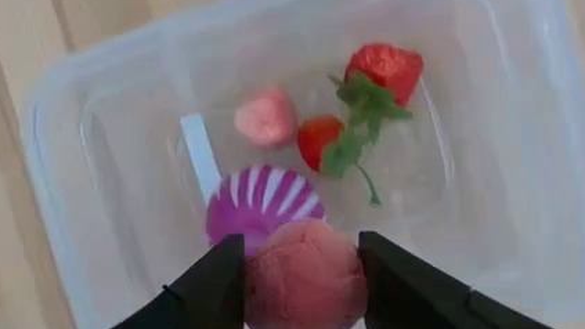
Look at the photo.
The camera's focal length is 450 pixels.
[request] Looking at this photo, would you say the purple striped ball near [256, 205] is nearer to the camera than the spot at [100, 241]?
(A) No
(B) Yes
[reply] (B) Yes
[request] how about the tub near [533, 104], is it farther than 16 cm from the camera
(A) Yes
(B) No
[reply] (A) Yes
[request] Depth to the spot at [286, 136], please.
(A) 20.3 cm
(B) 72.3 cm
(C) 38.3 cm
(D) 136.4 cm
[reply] (A) 20.3 cm
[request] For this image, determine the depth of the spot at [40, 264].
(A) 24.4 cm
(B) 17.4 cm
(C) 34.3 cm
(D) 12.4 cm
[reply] (A) 24.4 cm
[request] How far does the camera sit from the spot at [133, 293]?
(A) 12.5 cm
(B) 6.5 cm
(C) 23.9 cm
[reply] (C) 23.9 cm
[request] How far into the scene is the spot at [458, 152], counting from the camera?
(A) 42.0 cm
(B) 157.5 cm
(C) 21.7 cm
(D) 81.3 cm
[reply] (C) 21.7 cm
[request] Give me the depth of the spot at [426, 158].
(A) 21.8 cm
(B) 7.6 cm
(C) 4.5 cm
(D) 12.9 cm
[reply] (A) 21.8 cm
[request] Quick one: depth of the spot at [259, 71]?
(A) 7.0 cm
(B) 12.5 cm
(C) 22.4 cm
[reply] (C) 22.4 cm
